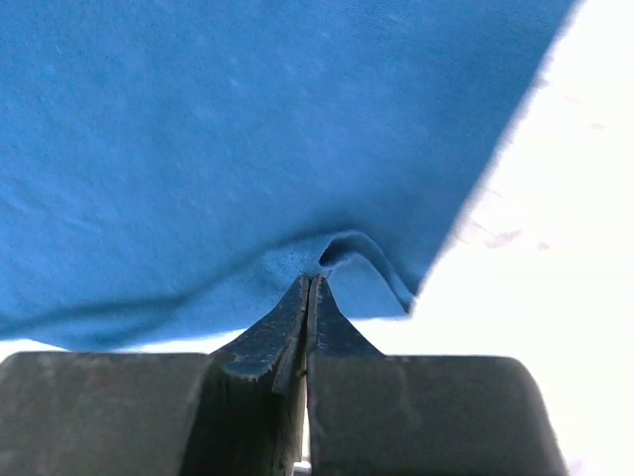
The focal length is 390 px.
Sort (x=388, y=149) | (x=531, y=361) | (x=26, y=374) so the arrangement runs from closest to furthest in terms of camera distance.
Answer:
(x=26, y=374), (x=388, y=149), (x=531, y=361)

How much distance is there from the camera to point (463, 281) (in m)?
0.201

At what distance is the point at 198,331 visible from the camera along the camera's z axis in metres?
0.210

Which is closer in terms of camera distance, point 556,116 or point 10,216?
point 556,116

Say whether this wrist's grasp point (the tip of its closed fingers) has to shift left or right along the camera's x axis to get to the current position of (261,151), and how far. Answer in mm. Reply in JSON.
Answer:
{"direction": "left", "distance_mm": 21}

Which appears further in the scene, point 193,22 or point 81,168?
point 81,168

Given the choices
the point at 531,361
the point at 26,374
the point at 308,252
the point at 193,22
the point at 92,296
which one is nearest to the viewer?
the point at 26,374

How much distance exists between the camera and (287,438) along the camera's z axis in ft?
0.213

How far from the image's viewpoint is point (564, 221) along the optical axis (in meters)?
0.182

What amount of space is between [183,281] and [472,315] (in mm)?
155

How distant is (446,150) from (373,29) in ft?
0.183

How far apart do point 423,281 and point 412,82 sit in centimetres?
9.8

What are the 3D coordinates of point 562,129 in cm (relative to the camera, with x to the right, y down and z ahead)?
(9.8, -4.4, 15.9)

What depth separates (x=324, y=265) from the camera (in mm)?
183

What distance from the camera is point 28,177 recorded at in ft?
0.553

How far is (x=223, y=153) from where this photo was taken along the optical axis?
0.163 m

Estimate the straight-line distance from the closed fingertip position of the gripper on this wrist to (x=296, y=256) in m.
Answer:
0.036

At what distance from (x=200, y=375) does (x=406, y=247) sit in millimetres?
163

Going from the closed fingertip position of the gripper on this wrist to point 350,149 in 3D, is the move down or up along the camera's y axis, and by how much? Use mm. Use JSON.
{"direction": "up", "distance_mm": 54}

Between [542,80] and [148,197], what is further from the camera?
[148,197]

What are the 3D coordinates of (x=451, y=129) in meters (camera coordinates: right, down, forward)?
(0.051, -0.043, 0.157)

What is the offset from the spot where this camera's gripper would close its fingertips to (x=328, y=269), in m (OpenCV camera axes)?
(0.007, -0.003, 0.033)

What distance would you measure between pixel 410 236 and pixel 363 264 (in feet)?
0.086

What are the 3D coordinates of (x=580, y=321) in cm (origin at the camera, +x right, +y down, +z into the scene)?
(14.3, 4.8, 21.7)

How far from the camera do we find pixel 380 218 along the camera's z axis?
0.587 ft

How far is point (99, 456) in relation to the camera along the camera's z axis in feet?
0.095
